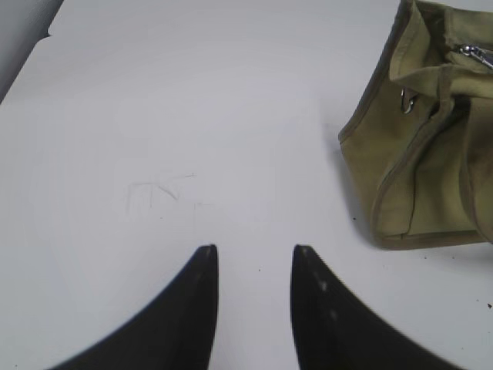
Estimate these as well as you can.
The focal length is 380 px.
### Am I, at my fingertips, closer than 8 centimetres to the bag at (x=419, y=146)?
no

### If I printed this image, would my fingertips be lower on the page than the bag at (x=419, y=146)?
yes

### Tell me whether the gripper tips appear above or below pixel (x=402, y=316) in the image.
above

